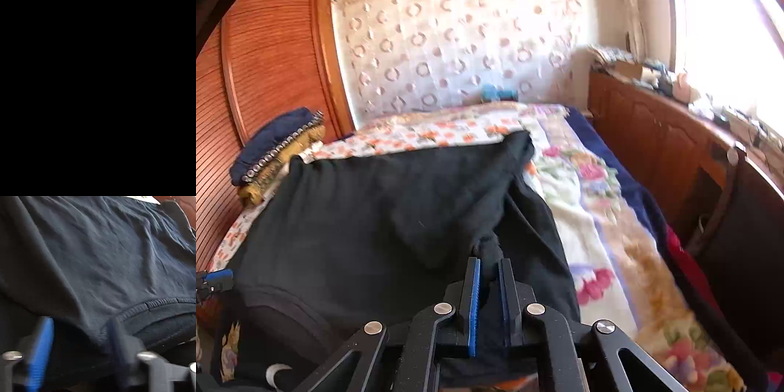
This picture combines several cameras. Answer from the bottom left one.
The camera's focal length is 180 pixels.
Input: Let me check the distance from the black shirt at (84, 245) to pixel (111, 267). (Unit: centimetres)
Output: ~4.6 centimetres
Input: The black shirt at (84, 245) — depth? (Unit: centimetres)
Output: ~22.8 centimetres
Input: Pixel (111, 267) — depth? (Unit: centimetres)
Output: ~21.9 centimetres
